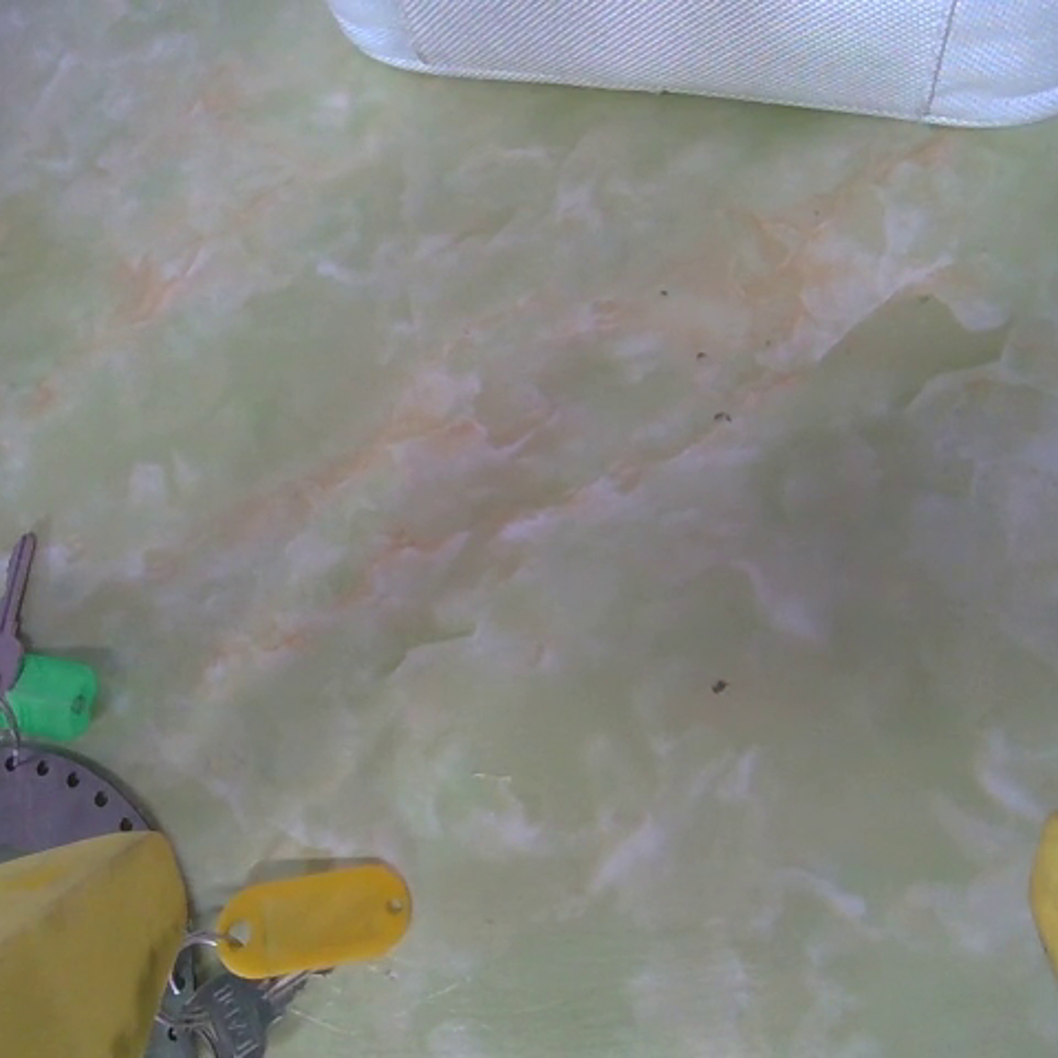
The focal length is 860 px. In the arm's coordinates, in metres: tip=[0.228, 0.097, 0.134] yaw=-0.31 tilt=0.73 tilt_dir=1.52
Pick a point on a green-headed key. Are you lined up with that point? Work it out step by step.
Green-headed key: at (51, 695)
Where the gripper would land, going straight down: (717, 810)
Error right in the image ≈ -0.189 m
Error up in the image ≈ 0.033 m
Image right, in the arm's axes = (cos(yaw), sin(yaw)) = (cos(-0.31), sin(-0.31)) = (0.952, -0.305)
Image up, in the arm's axes = (-sin(yaw), cos(yaw)) = (0.305, 0.952)
Move = error right × image right + error up × image up = -0.189 × (0.952, -0.305) + 0.033 × (0.305, 0.952) = (-0.170, 0.089) m
Target = tip + move = (0.228, 0.097) + (-0.170, 0.089) = (0.058, 0.186) m
Distance to move = √((-0.170)² + 0.089²) = 0.192 m
Lined up (within 0.02 m)? 0.192 ≥ 0.02, so no
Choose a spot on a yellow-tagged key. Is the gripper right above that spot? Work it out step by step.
Yellow-tagged key: at (314, 913)
Where the gripper would land, going straight down: (717, 810)
Error right in the image ≈ -0.103 m
Error up in the image ≈ -0.025 m
Image right, in the arm's axes = (cos(yaw), sin(yaw)) = (cos(-0.31), sin(-0.31)) = (0.952, -0.305)
Image up, in the arm's axes = (-sin(yaw), cos(yaw)) = (0.305, 0.952)
Move = error right × image right + error up × image up = -0.103 × (0.952, -0.305) + (-0.025) × (0.305, 0.952) = (-0.106, 0.008) m
Target = tip + move = (0.228, 0.097) + (-0.106, 0.008) = (0.122, 0.105) m
Distance to move = √((-0.106)² + 0.008²) = 0.106 m
Lined up (within 0.02 m)? 0.106 ≥ 0.02, so no
